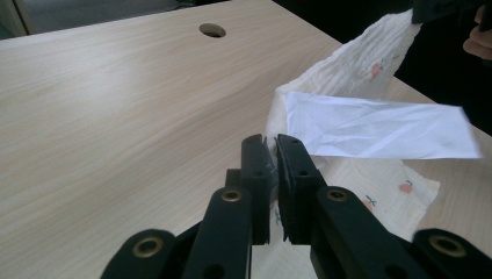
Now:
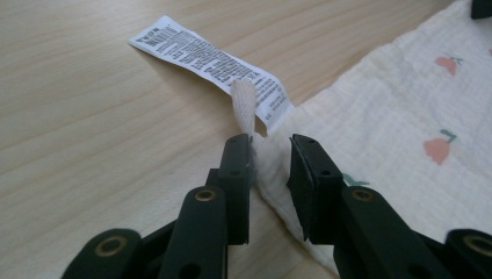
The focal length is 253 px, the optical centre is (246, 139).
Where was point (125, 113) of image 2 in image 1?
[85, 183]
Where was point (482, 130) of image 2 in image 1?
hidden
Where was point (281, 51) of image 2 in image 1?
[175, 139]
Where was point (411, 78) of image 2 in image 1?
hidden
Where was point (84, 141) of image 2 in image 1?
[63, 199]
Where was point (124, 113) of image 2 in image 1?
[84, 183]
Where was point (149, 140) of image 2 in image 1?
[97, 196]
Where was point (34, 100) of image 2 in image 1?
[37, 182]
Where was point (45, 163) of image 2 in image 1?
[44, 212]
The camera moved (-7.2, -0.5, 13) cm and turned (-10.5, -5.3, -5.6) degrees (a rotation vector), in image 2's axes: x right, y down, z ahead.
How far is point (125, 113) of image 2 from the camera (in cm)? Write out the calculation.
Match in image 1: (85, 183)
Lens distortion: small
Without the rotation = (85, 183) rotated by (10.5, 5.3, 5.6) degrees = (116, 121)
Shift in x = 116 − 125 = -9 px, too small to triangulate
Depth by eye ≈ 11.4 cm
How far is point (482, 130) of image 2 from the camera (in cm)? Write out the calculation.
Match in image 1: hidden, so can't triangulate
Depth by eye ≈ 16.3 cm
